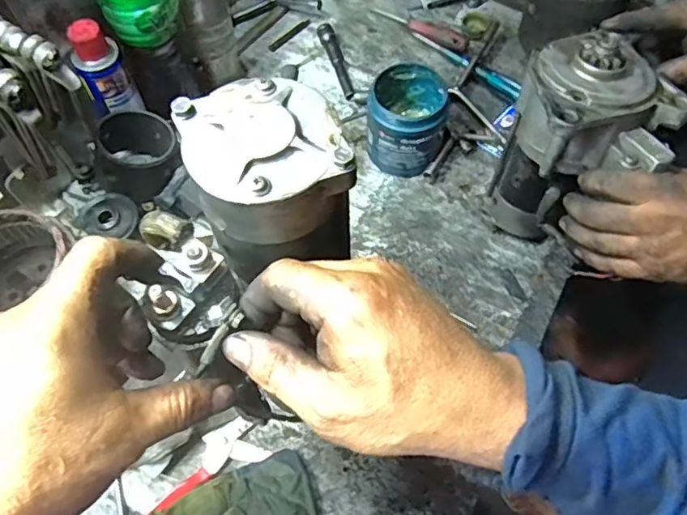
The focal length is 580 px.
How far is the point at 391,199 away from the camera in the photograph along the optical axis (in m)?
0.696

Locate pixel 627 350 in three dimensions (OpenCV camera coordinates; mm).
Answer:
(631, 206, 1283)

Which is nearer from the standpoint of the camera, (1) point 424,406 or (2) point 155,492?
(1) point 424,406

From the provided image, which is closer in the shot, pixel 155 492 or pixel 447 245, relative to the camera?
pixel 155 492

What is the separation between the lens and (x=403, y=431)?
257mm

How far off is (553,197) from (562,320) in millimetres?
1049

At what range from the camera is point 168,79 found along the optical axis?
0.689m

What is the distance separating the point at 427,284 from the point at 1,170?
474mm

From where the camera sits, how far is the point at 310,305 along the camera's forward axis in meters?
0.260

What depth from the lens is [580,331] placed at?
1.502m

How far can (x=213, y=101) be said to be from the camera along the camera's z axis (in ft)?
0.987

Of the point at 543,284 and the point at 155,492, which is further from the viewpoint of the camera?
the point at 543,284

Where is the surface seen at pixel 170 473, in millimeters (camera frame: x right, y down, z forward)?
(-167, 208, 557)

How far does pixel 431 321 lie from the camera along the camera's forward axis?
0.871ft

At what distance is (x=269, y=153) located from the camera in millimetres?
277

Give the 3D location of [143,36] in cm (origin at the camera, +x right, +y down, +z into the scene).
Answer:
(-21.2, -23.6, 61.3)

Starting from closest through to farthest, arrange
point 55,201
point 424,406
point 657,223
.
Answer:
point 424,406 < point 657,223 < point 55,201

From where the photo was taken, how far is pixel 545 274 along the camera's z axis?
25.45 inches

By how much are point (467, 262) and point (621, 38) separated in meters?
0.268

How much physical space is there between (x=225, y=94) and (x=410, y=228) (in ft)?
1.313

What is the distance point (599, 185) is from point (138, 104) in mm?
520

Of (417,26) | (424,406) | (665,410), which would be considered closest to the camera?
(424,406)

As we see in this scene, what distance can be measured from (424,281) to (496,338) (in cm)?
9.8
